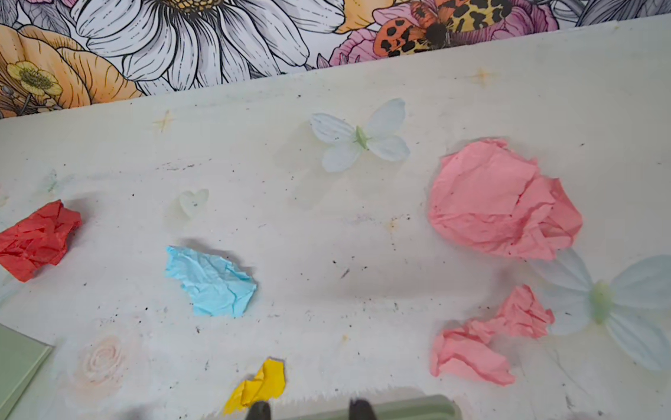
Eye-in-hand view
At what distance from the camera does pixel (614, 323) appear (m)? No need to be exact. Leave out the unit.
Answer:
0.29
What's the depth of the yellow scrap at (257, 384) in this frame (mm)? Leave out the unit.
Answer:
304
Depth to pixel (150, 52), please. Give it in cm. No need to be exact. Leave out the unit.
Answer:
48
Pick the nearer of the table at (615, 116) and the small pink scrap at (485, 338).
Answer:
small pink scrap
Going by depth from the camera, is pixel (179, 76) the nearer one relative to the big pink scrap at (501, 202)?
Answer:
nope
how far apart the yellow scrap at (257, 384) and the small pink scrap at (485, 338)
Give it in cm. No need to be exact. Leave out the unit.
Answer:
17
